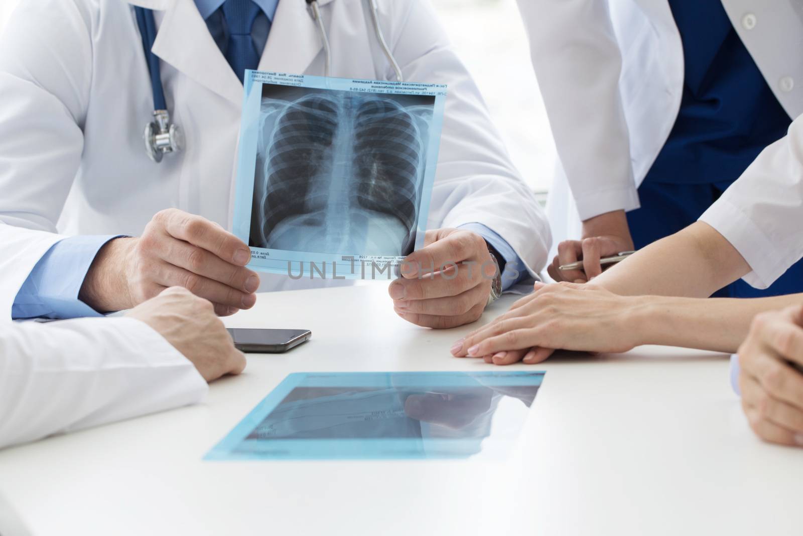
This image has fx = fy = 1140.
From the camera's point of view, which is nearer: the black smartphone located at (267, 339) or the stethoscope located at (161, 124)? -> Should be the black smartphone.
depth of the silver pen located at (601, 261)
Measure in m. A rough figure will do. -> 1.20 m from the camera.
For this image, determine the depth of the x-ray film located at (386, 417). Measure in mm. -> Somewhere near 806 mm.
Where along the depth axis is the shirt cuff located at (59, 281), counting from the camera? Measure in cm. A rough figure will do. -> Roughly 106 cm from the viewpoint.
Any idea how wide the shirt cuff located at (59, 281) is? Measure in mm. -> Around 99 mm across.
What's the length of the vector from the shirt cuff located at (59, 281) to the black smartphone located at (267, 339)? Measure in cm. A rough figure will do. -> About 22 cm.
